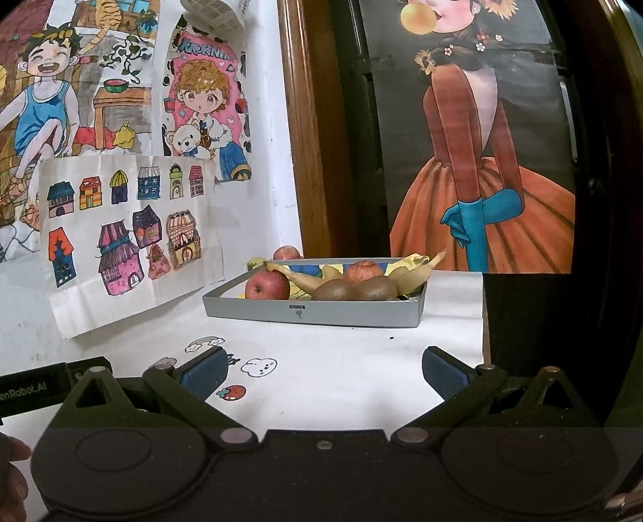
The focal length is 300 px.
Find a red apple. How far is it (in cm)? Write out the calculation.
Position in the image: (264, 285)
Opposite edges: (267, 270), (267, 299)
Size in pixels = 299 - 270 = 29 px
True size ~ 4.4 cm
Depth = focal length * true size / size in pixels = 300 * 4.4 / 29 = 45.5 cm
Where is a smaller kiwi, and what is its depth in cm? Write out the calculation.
Position in the image: (336, 288)
Opposite edges: (314, 289), (355, 289)
Size in pixels = 355 - 314 = 41 px
True size ~ 5.7 cm
Depth = focal length * true size / size in pixels = 300 * 5.7 / 41 = 41.7 cm
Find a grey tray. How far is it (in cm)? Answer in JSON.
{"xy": [380, 314], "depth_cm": 38.0}
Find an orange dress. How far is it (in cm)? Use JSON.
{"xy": [534, 241], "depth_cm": 72.7}
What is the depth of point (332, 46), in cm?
74.3
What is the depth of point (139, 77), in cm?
37.1
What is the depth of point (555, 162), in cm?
63.0
